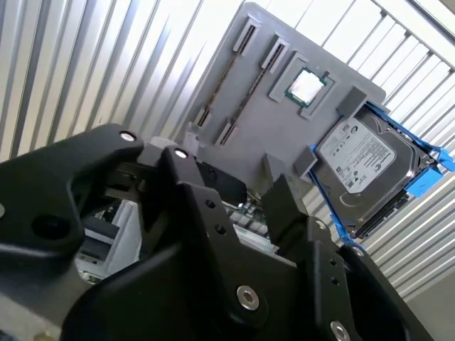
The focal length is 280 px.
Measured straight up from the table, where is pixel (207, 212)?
11.3 inches

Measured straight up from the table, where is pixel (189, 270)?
11.9 inches

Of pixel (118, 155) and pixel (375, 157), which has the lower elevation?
pixel (375, 157)

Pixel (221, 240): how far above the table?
11.7 inches

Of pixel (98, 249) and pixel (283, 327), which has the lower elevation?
pixel (98, 249)

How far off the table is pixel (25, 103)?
0.0 inches

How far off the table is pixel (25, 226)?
12.1 inches

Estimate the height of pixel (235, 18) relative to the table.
0.0 inches

